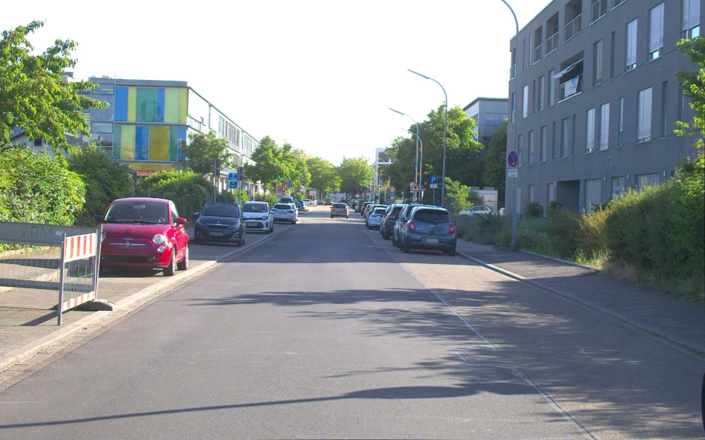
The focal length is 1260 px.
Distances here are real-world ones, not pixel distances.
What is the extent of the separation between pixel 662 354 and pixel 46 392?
7.21 m

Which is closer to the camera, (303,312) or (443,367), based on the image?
(443,367)

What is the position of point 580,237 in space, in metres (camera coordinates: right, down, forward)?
(6.89, 0.65, 37.61)

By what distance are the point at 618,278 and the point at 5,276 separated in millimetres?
13086

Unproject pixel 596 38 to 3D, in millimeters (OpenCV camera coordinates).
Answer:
(14163, -10137, 72312)

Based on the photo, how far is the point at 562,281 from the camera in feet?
87.6

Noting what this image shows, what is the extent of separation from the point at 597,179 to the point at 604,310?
52.7m

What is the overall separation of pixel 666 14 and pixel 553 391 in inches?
1944

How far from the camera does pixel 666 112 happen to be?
184 feet

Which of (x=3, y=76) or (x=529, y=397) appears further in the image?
(x=3, y=76)

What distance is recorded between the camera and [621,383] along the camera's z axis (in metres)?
11.3

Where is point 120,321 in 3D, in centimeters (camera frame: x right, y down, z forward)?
(-285, 131, 1563)

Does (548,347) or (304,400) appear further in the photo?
(548,347)

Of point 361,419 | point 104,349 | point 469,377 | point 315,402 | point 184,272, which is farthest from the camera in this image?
point 184,272

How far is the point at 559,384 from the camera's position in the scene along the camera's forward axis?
438 inches

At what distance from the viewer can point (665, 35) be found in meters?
56.7

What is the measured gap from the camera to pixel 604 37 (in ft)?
229

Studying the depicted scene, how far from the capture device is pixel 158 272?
25.1 m

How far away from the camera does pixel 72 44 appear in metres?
29.2

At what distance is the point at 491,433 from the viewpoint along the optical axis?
8465 mm

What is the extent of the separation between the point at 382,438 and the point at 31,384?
3.54 metres

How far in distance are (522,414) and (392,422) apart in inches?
42.0

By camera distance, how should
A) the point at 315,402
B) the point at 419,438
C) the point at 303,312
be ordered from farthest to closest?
the point at 303,312 → the point at 315,402 → the point at 419,438
